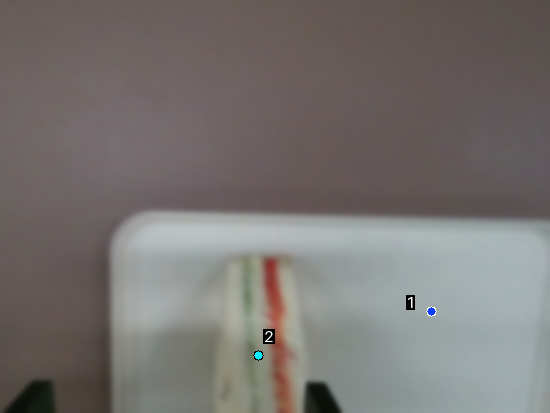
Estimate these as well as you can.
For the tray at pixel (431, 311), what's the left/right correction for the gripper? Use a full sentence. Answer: The off-center distance of the tray at pixel (431, 311) from the gripper centerline is 8 inches right.
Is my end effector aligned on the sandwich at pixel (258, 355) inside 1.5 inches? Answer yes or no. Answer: No.
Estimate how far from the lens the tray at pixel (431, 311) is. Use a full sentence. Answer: In camera coordinates, the tray at pixel (431, 311) has a depth of 14 inches.
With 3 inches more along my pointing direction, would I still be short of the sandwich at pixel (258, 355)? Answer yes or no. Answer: Yes.
